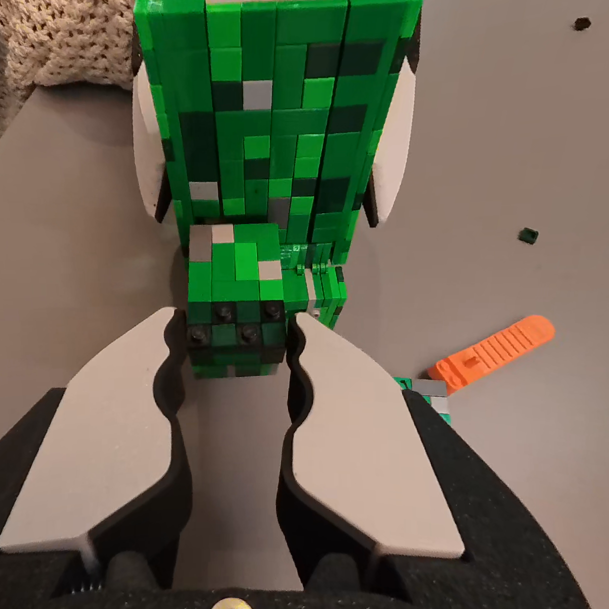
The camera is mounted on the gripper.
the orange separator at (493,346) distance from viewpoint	8.7 in
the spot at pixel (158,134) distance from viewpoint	5.9 in
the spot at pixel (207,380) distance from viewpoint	7.8 in
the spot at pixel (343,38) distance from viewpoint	4.2 in
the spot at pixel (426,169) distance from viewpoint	11.4 in
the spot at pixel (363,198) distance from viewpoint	6.4 in
